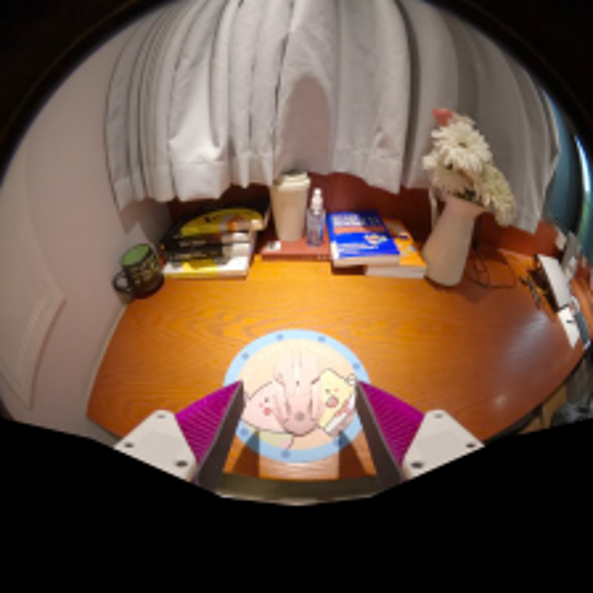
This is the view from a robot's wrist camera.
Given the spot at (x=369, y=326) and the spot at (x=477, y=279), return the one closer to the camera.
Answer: spot at (x=369, y=326)
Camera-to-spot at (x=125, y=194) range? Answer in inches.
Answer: 14.5
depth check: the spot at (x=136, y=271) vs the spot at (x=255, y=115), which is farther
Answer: spot at (x=136, y=271)
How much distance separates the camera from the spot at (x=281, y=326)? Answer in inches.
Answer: 15.9
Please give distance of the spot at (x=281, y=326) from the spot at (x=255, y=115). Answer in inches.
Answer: 14.8
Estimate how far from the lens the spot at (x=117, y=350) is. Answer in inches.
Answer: 13.9
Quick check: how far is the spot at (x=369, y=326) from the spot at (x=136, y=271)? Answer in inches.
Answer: 18.9
